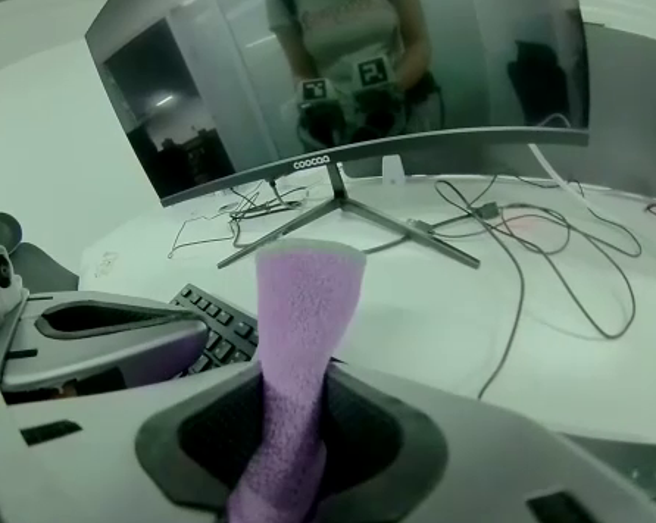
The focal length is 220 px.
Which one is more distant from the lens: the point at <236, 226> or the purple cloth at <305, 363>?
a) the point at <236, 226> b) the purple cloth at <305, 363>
a) the point at <236, 226>
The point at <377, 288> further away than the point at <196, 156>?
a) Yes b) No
b) No
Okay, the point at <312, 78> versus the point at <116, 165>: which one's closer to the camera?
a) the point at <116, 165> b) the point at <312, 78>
b) the point at <312, 78>
